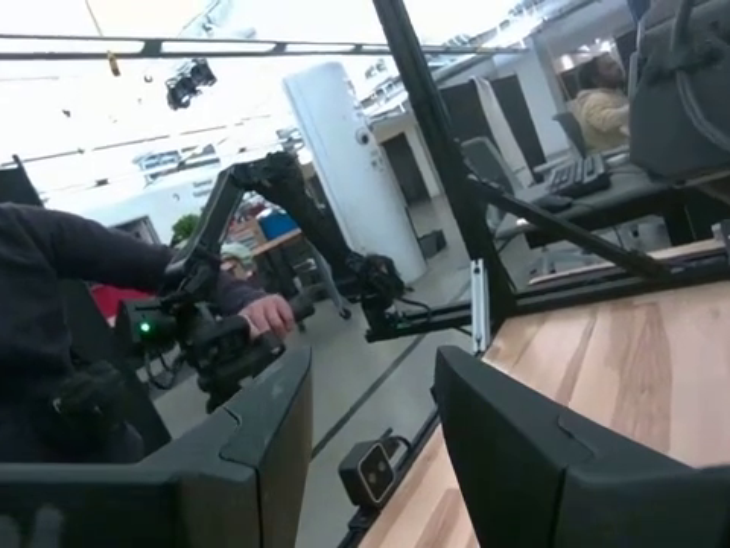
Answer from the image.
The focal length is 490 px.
point (472, 481) vs point (599, 328) farther: Point (599, 328).
depth at point (192, 200): 4.70 m.
point (520, 401) z-depth: 0.08 m.
shallower of point (384, 495) and point (590, 279): Point (384, 495).
point (364, 189) distance to camera: 4.26 m.
